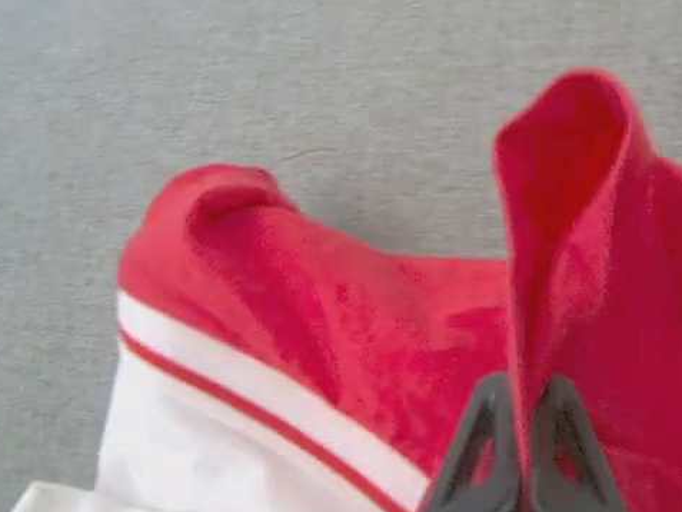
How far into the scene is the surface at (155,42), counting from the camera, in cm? Roughly 32.1 centimeters from the viewpoint.
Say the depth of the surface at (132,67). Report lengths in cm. The depth is 32.1 centimeters.
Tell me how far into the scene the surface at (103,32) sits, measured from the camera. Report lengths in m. About 0.343 meters from the camera.
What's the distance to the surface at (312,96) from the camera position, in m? Close to 0.266 meters.
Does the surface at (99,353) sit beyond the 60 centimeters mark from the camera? No
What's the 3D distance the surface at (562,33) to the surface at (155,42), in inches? Best guess: 6.8 inches.
